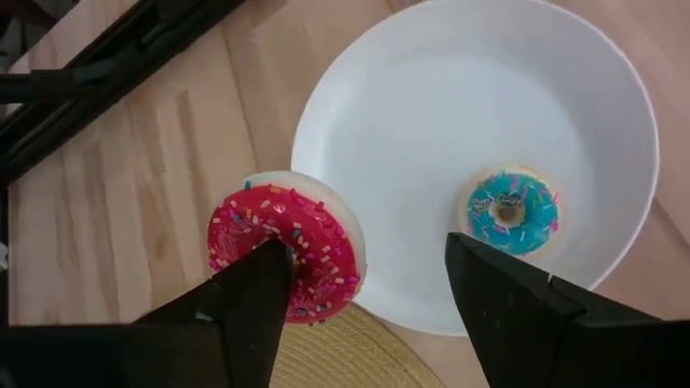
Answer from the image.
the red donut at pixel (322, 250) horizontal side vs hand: Left.
